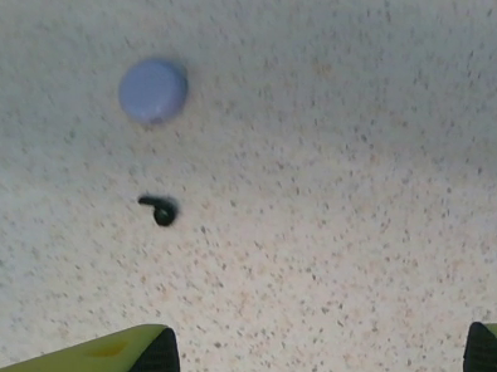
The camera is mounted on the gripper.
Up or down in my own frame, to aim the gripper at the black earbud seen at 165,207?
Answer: down
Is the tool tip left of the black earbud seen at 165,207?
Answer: no
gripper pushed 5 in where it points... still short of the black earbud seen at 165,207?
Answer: yes
